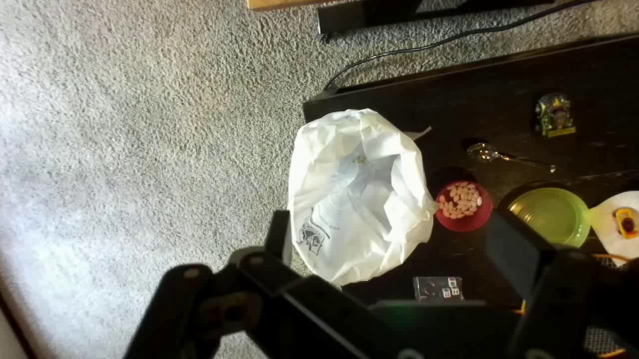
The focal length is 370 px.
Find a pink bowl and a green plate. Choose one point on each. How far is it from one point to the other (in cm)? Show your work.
Pink bowl: pixel (465, 225), depth ~ 86.4 cm
Green plate: pixel (551, 210), depth ~ 81.8 cm
Offset across the image ~ 17.9 cm
Depth offset = 86.4 - 81.8 = 4.6 cm
Distance = sqrt(offset across the image**2 + depth offset**2) = sqrt(17.9**2 + 4.6**2) = 18.5 cm
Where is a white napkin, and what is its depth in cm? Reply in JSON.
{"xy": [620, 246], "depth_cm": 81.4}
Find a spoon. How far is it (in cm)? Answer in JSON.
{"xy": [482, 151], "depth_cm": 80.3}
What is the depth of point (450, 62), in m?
1.160
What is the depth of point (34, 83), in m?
1.359
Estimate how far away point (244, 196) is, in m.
1.409
